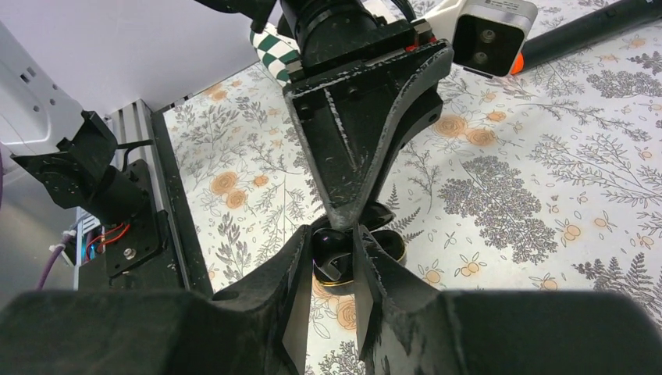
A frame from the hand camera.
Estimate the distance from the camera to the spot at (563, 274). [centimetres]
Answer: roughly 28.2 centimeters
Estimate the distance from the camera to the spot at (20, 208). [centimetres]
Answer: roughly 55.1 centimeters
Estimate the distance from the camera to the spot at (268, 68). [centimetres]
Answer: roughly 58.1 centimeters
Estimate the distance from the camera to the spot at (355, 200). [centimetres]
Answer: roughly 17.8 centimeters
